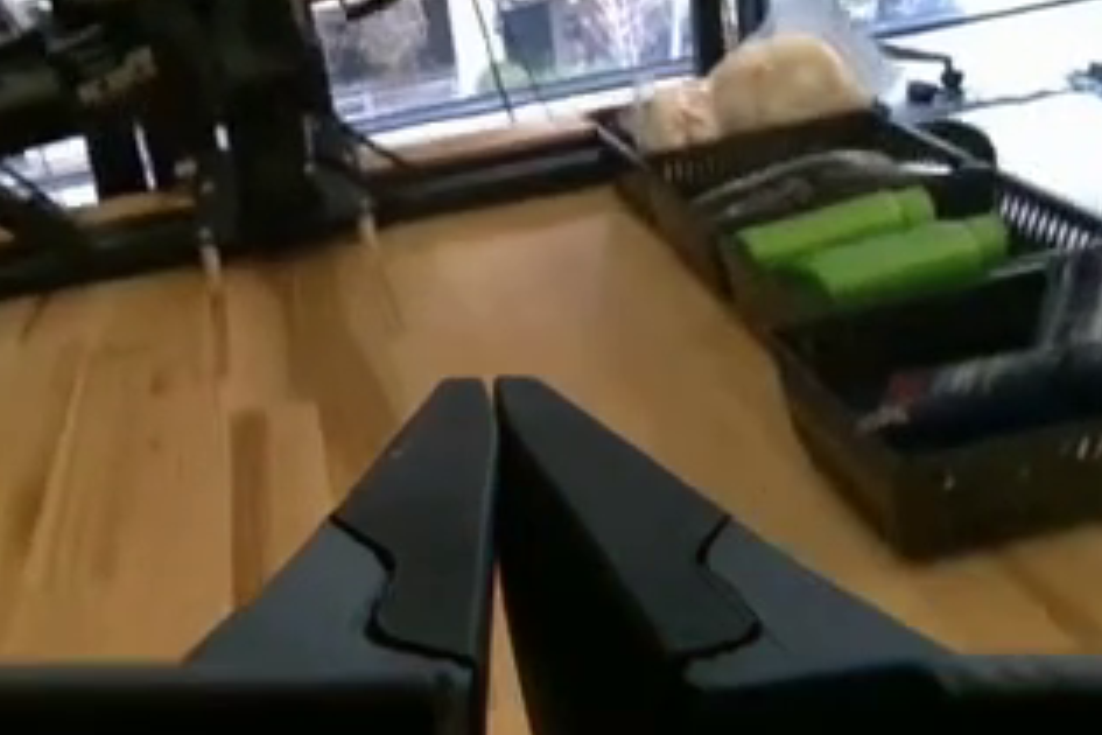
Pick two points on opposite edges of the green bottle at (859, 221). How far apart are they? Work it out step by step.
Physical size ≈ 9.7 cm
Edge pixels: (747, 254), (932, 201)
Size in pixels = √((932 − 747)² + (254 − 201)²) = 192 px
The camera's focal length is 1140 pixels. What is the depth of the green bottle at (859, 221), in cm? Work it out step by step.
Distance from the camera = focal length × physical size / size in pixels = 1140 × 9.7 / 192 = 57.6 cm
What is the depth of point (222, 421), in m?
0.57
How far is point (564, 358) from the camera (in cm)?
57.6
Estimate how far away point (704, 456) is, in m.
0.48
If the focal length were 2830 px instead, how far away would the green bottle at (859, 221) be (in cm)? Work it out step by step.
Distance from the camera = focal length × physical size / size in pixels = 2830 × 9.7 / 192 = 143.0 cm
